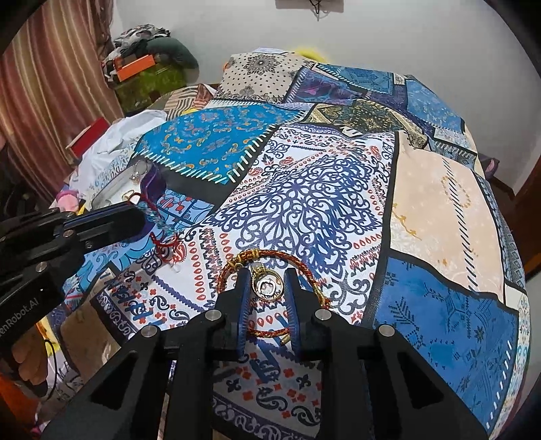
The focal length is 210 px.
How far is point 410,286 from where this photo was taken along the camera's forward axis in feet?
0.342

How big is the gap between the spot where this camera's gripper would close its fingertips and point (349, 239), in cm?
6.2

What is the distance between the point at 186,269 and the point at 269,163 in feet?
0.536

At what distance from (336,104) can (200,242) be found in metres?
0.390

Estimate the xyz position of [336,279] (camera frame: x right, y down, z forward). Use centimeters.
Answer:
(4.3, 3.3, 11.6)

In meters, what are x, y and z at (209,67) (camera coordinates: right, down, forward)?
(-0.430, -1.240, 1.279)

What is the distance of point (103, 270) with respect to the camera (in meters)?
0.167

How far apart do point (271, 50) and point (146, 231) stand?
0.700 meters

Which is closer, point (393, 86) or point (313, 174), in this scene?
point (313, 174)

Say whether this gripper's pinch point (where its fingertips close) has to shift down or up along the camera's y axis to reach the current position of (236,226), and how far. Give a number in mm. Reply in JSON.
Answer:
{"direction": "up", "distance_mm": 35}

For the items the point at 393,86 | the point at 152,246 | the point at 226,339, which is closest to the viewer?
the point at 226,339

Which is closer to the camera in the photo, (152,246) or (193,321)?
(193,321)

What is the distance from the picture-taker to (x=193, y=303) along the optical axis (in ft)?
0.379

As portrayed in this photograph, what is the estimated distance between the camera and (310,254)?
0.127 meters

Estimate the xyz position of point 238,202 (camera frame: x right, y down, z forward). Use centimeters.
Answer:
(-2.0, -1.7, 16.4)

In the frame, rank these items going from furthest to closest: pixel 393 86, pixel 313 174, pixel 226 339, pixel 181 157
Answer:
1. pixel 393 86
2. pixel 181 157
3. pixel 313 174
4. pixel 226 339

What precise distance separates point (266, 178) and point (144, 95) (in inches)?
60.59

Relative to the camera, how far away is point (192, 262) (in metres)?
0.136

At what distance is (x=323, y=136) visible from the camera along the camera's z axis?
0.820ft

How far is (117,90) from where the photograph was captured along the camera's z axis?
109.8 cm

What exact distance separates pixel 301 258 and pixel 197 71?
1.845 metres

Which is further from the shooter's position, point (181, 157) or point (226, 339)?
point (181, 157)

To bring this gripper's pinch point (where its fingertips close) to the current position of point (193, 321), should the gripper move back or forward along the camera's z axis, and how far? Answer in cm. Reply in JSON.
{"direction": "back", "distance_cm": 5.6}

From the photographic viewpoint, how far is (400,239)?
129mm

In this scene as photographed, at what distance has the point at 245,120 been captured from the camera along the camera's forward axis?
1.076 ft

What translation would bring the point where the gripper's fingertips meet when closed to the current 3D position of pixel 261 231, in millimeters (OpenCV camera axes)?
(-3, -31, 12)

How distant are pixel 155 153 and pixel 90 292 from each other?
0.216 meters
